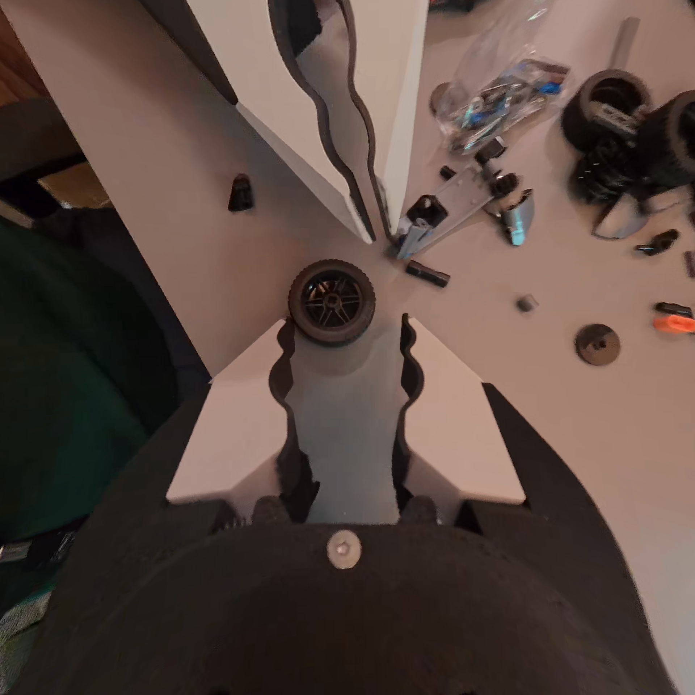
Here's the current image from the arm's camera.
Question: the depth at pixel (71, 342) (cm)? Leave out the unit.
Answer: 20.4

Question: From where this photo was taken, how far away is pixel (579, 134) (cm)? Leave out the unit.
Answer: 17.1

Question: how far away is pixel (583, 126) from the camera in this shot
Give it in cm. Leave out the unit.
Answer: 16.7

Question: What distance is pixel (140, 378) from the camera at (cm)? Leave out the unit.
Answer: 26.0

